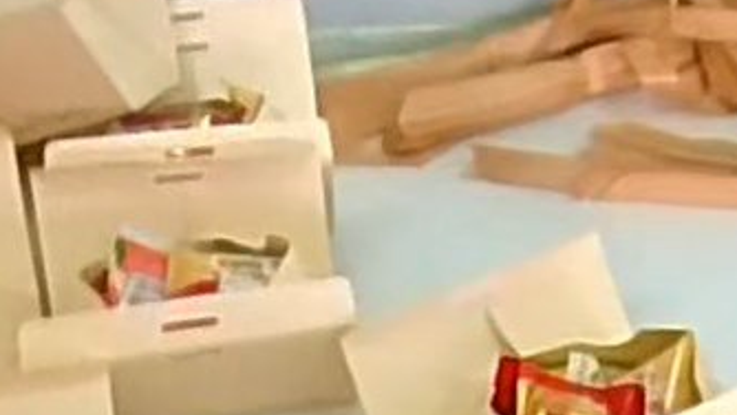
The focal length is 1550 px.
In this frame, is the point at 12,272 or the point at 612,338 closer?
the point at 612,338

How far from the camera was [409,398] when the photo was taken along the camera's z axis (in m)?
0.608

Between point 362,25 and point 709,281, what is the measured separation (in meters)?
0.281

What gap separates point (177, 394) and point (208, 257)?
0.093 meters

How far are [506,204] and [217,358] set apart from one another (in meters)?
0.226

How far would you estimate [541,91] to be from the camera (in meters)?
0.849

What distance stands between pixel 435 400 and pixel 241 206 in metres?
0.144

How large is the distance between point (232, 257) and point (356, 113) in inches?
7.18

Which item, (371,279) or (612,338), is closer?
(612,338)

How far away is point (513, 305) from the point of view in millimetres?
629

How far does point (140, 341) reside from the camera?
59.3 cm

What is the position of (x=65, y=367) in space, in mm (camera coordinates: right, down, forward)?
(-113, 60, 588)

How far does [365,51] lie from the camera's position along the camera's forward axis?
2.958 feet

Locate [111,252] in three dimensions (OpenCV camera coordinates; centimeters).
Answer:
(-11.0, 2.0, 67.9)

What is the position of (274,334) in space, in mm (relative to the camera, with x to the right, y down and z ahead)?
(-36, 49, 601)

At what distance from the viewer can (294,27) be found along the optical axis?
0.830m

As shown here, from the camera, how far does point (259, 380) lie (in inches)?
23.90

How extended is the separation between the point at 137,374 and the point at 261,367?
4.7 cm

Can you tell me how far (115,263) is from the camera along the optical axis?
678 mm

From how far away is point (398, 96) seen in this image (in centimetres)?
83.7
